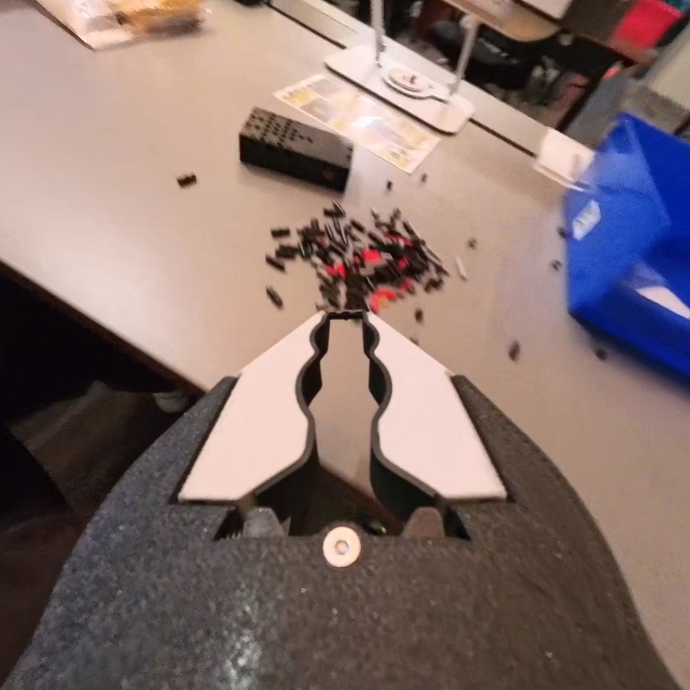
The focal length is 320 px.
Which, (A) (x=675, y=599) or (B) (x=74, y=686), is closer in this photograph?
(B) (x=74, y=686)

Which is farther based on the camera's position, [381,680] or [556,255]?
[556,255]

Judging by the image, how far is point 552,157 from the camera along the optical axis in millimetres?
512

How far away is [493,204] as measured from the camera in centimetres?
38.5

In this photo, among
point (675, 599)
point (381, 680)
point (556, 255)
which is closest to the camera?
point (381, 680)

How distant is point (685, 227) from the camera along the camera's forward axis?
17.25 inches

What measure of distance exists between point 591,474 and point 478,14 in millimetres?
492

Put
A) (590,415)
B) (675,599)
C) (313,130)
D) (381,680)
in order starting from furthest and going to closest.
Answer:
(313,130)
(590,415)
(675,599)
(381,680)

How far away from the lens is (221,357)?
198 mm

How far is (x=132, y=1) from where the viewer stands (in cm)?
35.8

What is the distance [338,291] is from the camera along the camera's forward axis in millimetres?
247

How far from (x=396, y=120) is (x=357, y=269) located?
0.997ft

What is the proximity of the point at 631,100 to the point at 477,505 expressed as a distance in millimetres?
6284

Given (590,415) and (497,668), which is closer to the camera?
(497,668)

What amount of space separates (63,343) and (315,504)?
27.6cm

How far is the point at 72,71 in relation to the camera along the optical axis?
30.4cm

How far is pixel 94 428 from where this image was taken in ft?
2.453

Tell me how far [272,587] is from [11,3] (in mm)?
585

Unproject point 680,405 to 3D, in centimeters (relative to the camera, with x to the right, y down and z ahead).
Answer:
(30.5, 5.5, 28.3)

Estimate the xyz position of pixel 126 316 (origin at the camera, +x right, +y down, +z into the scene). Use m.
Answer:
(-0.134, -0.018, 0.197)

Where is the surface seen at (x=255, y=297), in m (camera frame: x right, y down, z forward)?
(-0.064, -0.034, 0.228)

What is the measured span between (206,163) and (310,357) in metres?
0.274

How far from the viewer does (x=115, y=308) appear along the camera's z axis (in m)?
0.197
